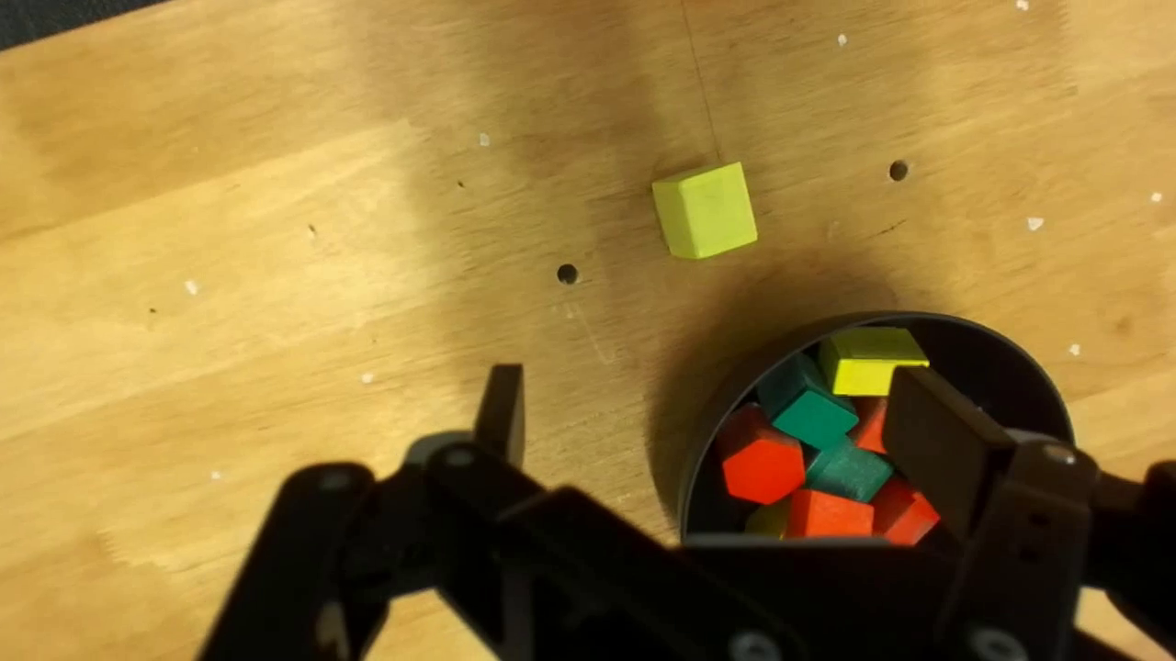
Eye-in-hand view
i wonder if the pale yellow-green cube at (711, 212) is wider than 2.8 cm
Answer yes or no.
Yes.

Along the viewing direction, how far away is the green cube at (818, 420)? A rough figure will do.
29 cm.

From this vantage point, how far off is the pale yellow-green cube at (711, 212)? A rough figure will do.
28 cm.

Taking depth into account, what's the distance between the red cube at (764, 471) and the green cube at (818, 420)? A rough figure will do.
3 cm.

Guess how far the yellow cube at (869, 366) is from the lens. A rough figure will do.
28 cm.

